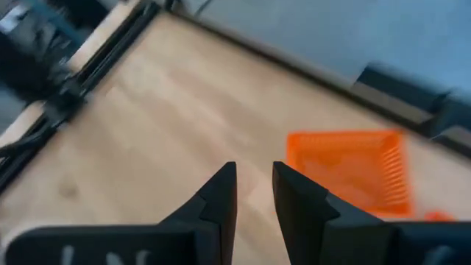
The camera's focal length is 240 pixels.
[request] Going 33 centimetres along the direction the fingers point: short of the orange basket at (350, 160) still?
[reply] No.
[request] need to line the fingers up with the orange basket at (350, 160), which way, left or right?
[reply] Right.
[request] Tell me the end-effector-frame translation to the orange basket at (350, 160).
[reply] Right 17.0 centimetres, down 11.8 centimetres and forward 24.2 centimetres.
